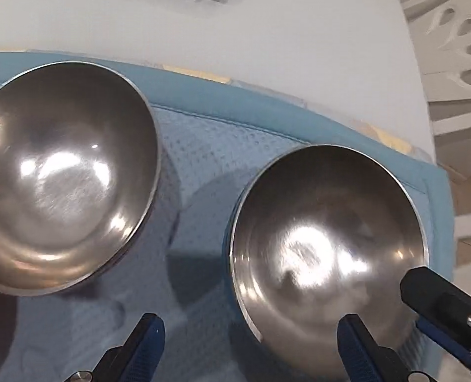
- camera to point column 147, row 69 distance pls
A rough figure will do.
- I'd say 8 inches.
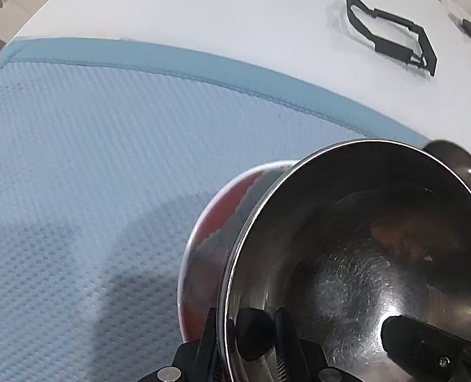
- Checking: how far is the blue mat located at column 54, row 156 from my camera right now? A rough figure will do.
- Estimated at 7 inches.
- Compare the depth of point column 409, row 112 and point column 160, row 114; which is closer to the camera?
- That would be point column 160, row 114.
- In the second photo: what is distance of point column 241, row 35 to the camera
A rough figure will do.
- 11 inches, roughly.
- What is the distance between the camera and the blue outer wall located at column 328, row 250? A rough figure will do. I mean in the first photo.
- 6 inches or so.
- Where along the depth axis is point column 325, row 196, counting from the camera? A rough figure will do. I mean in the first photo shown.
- It's 7 inches away.
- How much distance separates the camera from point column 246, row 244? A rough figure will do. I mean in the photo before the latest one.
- Roughly 6 inches.
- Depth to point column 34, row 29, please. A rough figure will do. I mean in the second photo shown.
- 10 inches.
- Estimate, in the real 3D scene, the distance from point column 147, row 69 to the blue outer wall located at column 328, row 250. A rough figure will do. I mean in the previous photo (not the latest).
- It's about 7 inches.
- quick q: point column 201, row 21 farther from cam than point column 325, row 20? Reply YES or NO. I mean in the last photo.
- NO
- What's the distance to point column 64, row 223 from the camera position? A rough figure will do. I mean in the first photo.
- Estimated at 6 inches.
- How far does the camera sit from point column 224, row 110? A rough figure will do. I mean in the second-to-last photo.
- Somewhere near 8 inches.
